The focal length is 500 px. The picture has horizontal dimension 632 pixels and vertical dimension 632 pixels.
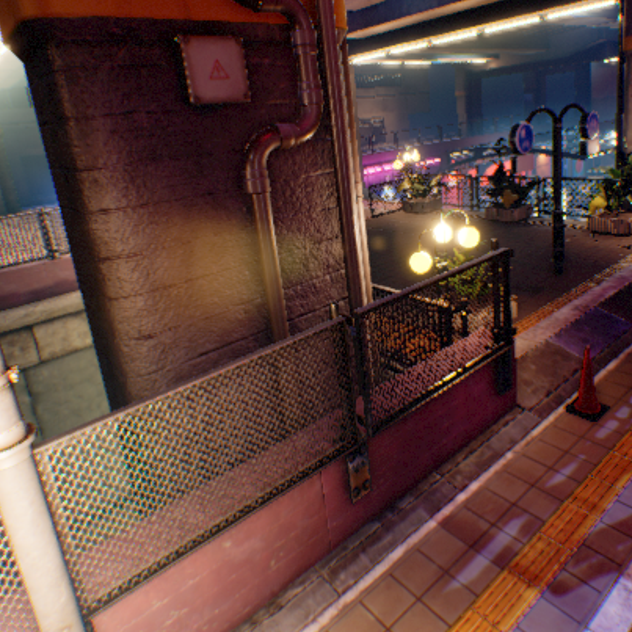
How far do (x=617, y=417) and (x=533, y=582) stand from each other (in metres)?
2.65

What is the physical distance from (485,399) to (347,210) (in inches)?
108

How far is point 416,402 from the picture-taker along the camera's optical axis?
4896 millimetres

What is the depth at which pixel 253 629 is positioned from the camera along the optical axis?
14.3 feet

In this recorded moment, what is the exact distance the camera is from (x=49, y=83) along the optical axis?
4.24m

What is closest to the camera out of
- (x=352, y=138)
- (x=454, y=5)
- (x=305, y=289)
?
(x=305, y=289)

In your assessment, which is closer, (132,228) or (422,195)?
(132,228)

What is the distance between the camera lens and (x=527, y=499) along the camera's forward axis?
16.7 ft

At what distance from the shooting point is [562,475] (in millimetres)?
5286

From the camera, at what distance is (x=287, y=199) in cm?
545

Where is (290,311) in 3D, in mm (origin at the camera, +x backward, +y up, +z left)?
(-5838, 99, 260)

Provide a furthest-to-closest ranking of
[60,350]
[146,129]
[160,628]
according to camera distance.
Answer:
[60,350], [146,129], [160,628]

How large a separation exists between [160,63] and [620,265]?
9.78 m

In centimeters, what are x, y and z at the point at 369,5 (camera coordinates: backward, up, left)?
(-1764, 1195, -205)

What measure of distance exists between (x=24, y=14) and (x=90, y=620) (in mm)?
4304

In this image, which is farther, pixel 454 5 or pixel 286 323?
pixel 454 5

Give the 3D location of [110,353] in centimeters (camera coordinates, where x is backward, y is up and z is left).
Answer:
(-537, -32, 204)

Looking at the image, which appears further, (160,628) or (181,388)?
(160,628)

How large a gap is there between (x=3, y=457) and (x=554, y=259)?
985 cm

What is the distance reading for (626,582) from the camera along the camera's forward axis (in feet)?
13.6

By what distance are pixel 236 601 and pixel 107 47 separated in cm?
457

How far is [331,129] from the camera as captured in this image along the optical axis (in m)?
5.25

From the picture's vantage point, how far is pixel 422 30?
17.7m
